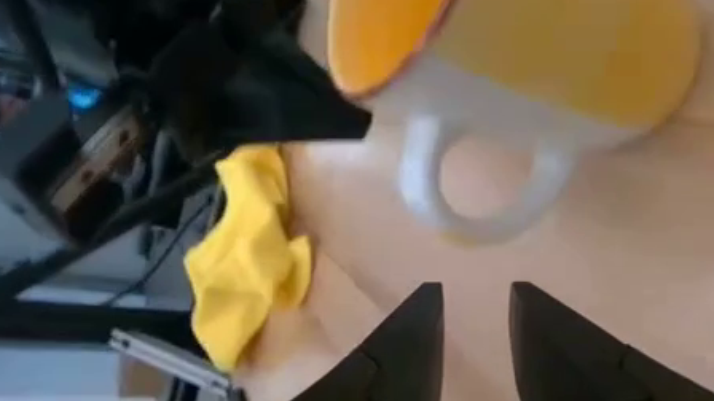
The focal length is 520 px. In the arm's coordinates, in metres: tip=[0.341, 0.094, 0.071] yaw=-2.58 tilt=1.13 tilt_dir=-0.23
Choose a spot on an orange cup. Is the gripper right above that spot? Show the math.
Orange cup: at (549, 19)
Going straight down, the gripper lands at: (707, 329)
Offset right in the image ≈ 0.017 m, after correcting for the viewing angle (in raw pixels, the point is left of the landing spot)
Offset up in the image ≈ 0.065 m
Image right, in the arm's axes = (cos(yaw), sin(yaw)) = (cos(-2.58), sin(-2.58)) = (-0.846, -0.533)
Image up, in the arm's axes = (-sin(yaw), cos(yaw)) = (0.533, -0.846)
Move = offset right × image right + offset up × image up = 0.017 × (-0.846, -0.533) + 0.065 × (0.533, -0.846) = (0.020, -0.064) m
Goal = tip + move = (0.341, 0.094) + (0.020, -0.064) = (0.361, 0.030) m
Distance to move = √(0.020² + (-0.064)²) = 0.067 m
Lined up (within 0.02 m)? 0.067 ≥ 0.02, so no
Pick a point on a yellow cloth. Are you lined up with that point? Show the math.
Yellow cloth: at (247, 268)
Going straight down, the gripper lands at: (707, 329)
Offset right in the image ≈ -0.339 m
Offset up in the image ≈ 0.079 m
Image right, in the arm's axes = (cos(yaw), sin(yaw)) = (cos(-2.58), sin(-2.58)) = (-0.846, -0.533)
Image up, in the arm's axes = (-sin(yaw), cos(yaw)) = (0.533, -0.846)
Move = offset right × image right + offset up × image up = -0.339 × (-0.846, -0.533) + 0.079 × (0.533, -0.846) = (0.329, 0.114) m
Goal = tip + move = (0.341, 0.094) + (0.329, 0.114) = (0.670, 0.208) m
Distance to move = √(0.329² + 0.114²) = 0.348 m
Lined up (within 0.02 m)? 0.348 ≥ 0.02, so no
